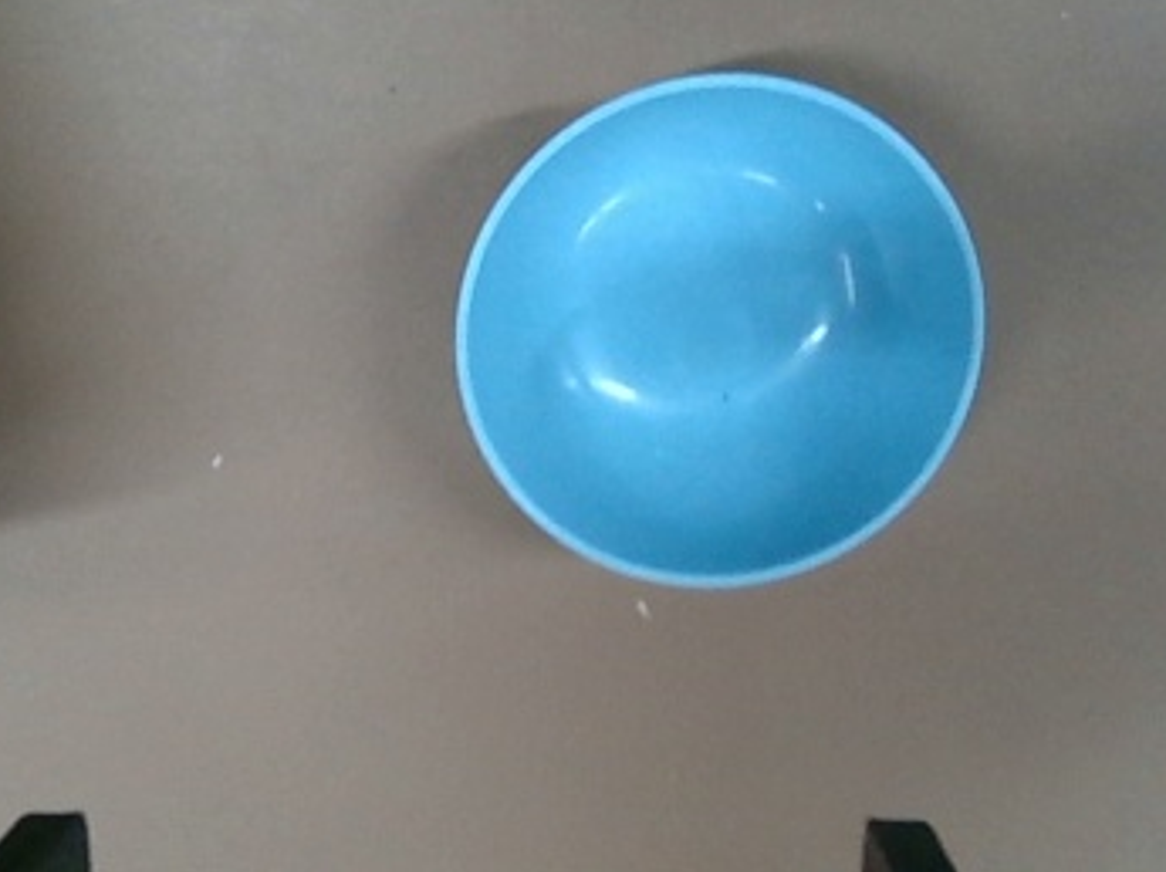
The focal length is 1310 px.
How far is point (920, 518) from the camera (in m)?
0.410
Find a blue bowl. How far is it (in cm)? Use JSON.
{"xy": [724, 285], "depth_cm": 37.0}
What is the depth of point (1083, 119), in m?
0.372
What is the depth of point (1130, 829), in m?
0.444
